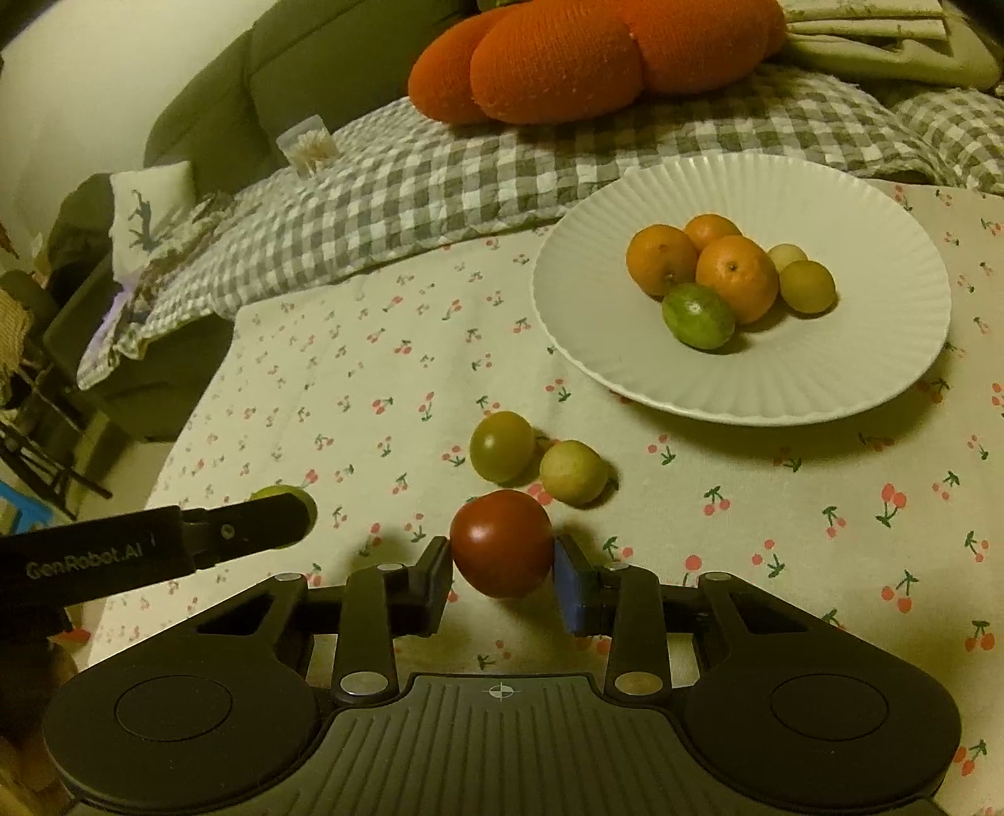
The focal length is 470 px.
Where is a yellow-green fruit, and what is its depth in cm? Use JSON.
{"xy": [573, 471], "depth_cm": 18.4}
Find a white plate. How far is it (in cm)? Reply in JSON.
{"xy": [845, 361], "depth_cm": 15.1}
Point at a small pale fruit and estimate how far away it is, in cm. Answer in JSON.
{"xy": [785, 253], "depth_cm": 19.2}
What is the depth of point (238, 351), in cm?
43.6
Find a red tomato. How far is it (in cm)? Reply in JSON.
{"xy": [500, 533], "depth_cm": 13.4}
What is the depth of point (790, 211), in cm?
21.3
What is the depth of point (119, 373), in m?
0.773
